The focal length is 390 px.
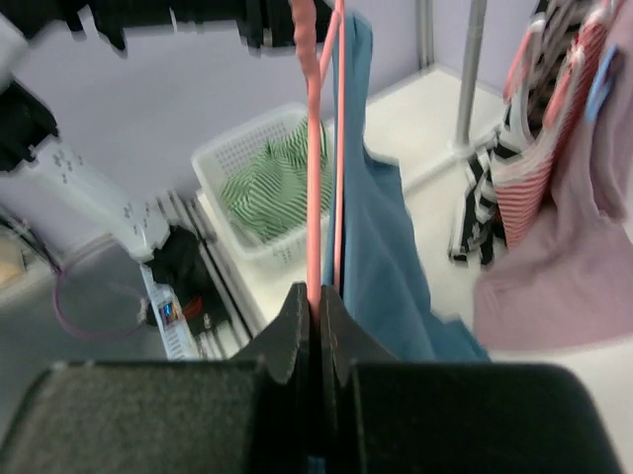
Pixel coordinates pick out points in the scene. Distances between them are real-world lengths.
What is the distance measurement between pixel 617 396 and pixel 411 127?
62.8 cm

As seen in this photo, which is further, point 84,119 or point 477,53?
point 84,119

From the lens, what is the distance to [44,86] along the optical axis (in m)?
0.661

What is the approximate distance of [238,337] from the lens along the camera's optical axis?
2.073 feet

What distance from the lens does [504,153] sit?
46.3cm

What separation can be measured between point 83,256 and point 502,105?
0.988 m

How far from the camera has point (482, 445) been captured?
0.029 m

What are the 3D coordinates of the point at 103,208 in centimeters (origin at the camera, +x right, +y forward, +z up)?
(-29.4, 52.1, 4.4)

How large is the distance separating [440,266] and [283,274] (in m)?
0.269

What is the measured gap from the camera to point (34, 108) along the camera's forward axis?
45.1cm

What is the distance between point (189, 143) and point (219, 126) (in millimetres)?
76

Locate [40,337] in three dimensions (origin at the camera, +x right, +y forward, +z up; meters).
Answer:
(-0.528, 0.720, -0.181)

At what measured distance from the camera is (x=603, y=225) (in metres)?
0.429

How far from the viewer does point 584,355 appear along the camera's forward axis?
501 mm

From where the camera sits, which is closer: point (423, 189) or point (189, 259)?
point (189, 259)

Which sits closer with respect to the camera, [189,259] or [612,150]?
[612,150]

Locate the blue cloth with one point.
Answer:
[381, 257]

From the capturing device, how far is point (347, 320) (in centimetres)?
10.3
